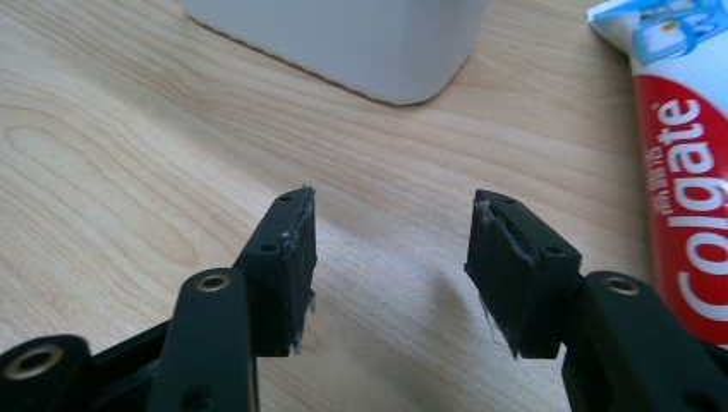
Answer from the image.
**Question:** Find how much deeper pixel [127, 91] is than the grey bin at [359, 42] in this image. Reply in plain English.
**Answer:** Pixel [127, 91] is farther by 2.5 centimeters.

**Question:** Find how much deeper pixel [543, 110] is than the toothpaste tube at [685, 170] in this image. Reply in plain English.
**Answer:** Pixel [543, 110] is farther by 5.4 centimeters.

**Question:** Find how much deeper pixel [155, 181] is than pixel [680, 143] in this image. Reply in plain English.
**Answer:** Pixel [155, 181] is farther by 2.7 centimeters.

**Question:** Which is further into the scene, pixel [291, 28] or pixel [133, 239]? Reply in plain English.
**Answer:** I think pixel [291, 28].

